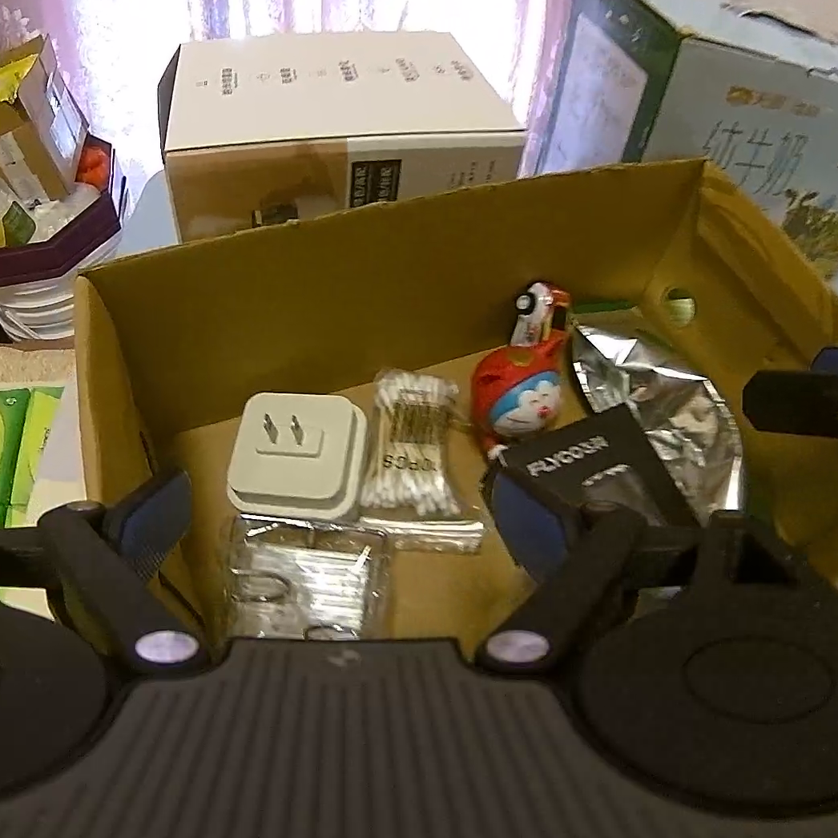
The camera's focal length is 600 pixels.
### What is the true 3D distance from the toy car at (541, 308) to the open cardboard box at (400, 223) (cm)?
They're about 10.5 centimeters apart.

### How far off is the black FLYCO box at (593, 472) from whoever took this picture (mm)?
Somewhere near 258 millimeters.

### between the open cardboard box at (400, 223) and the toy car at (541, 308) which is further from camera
Looks like the toy car.

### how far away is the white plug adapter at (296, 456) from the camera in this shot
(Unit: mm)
Approximately 271 millimeters.

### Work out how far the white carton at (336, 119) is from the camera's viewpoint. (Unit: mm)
278 millimeters.

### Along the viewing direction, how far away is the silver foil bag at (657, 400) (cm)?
29.6 centimeters.

